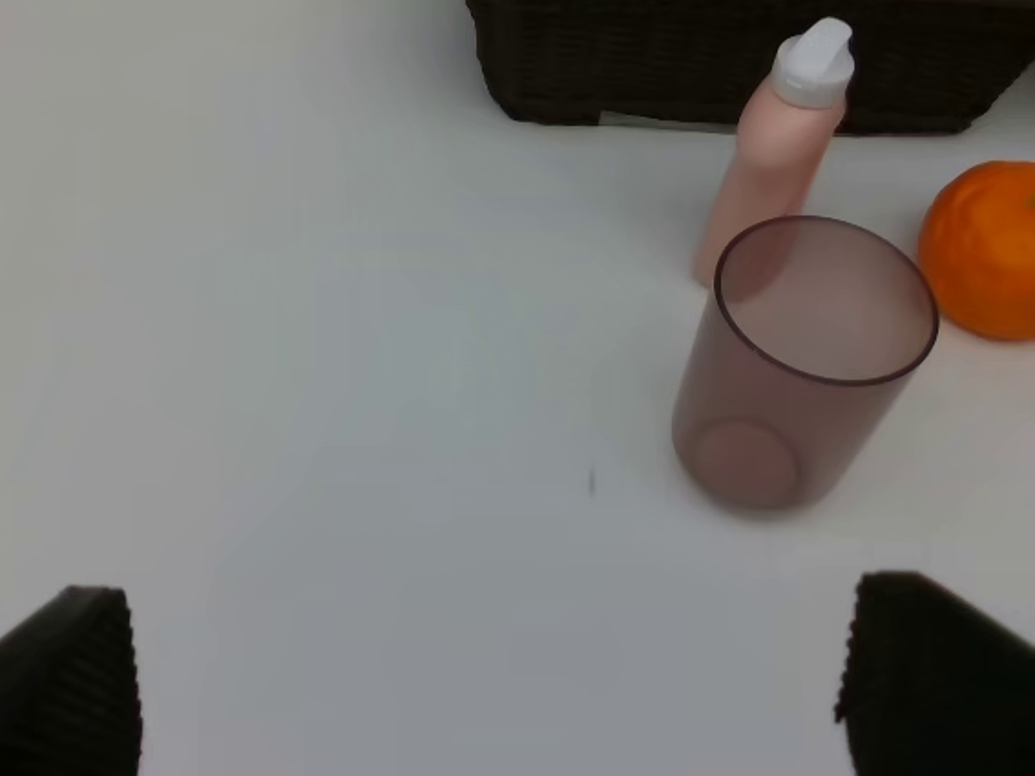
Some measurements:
**What's the overall length of the cup? A rough figure will do.**
About 11cm.

**How wide does the cup measure? A rough figure will do.**
About 6cm.

